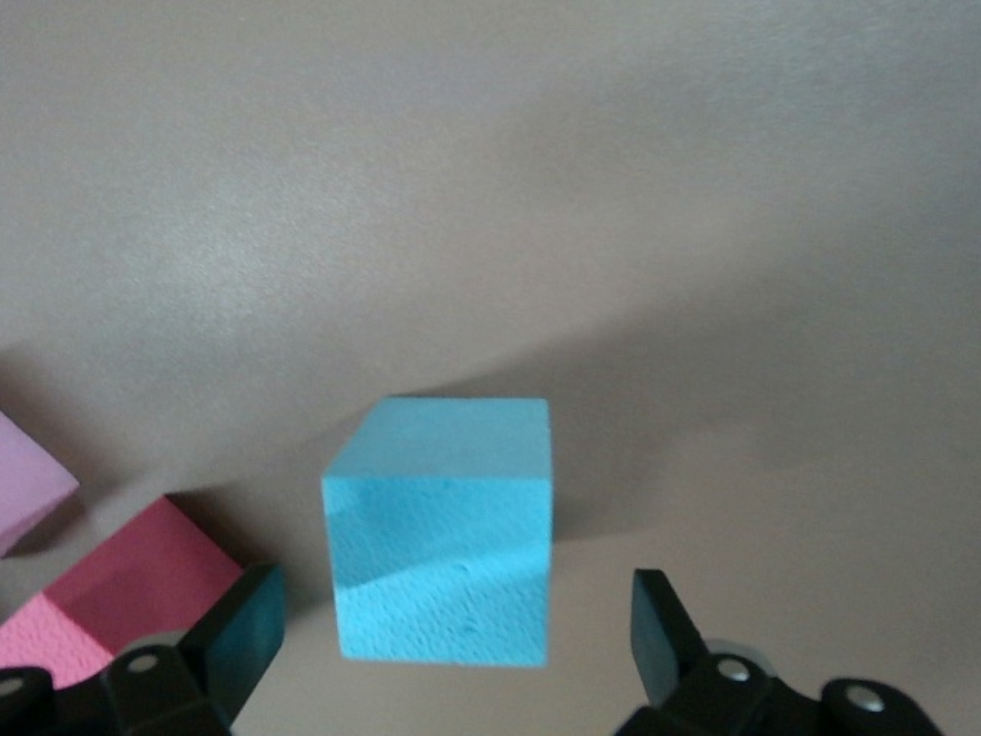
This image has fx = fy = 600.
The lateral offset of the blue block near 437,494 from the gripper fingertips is 0.004 meters to the left.
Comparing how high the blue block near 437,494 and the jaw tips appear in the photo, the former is higher.
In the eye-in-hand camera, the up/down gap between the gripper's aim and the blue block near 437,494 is 0.033 meters up.
